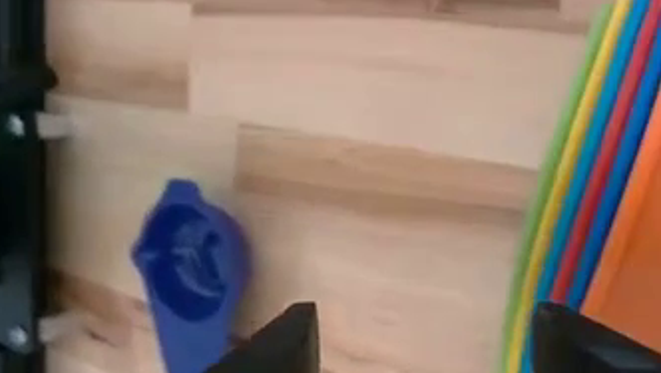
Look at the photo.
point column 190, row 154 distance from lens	0.290 m
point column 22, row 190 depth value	0.323 m
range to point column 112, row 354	0.334 m
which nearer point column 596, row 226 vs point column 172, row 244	point column 596, row 226
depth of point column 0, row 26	0.328 m
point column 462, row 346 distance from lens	0.224 m
